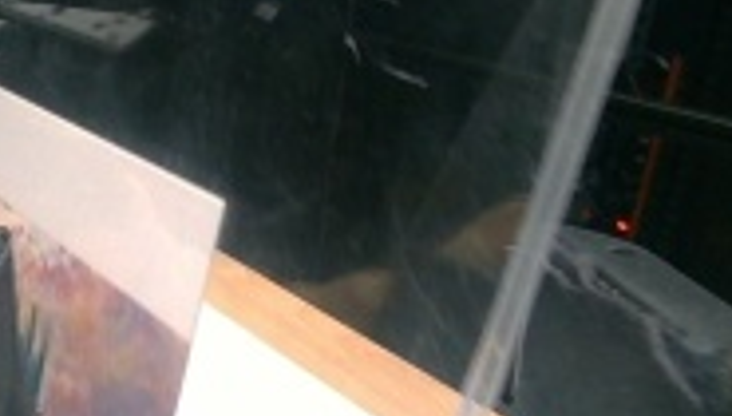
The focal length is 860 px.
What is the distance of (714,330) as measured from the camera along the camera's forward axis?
8.1 cm

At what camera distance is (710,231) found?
189.5cm

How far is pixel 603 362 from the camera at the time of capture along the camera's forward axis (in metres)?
0.088

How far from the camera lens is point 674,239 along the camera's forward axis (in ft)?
6.445

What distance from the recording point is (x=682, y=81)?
1915mm

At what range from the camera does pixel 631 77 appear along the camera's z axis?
2.019m

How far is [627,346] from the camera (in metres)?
0.085
